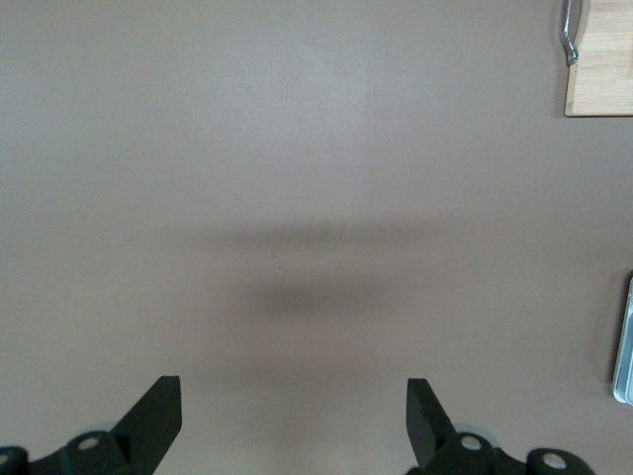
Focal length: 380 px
distant one of the spot at pixel [201, 218], the spot at pixel [291, 454]: The spot at pixel [291, 454].
distance from camera to the spot at pixel [617, 325]: 0.549m.
the spot at pixel [471, 74] observed depth: 0.471m.
the spot at pixel [421, 436] depth estimate: 0.128m.
distance camera to the spot at pixel [225, 96]: 0.475m.
the spot at pixel [288, 18] z distance from camera: 0.455m.
d(the spot at pixel [471, 74], the spot at pixel [617, 325]): 0.415m.
the spot at pixel [201, 218] distance from the spot at pixel [421, 436]: 0.439m.
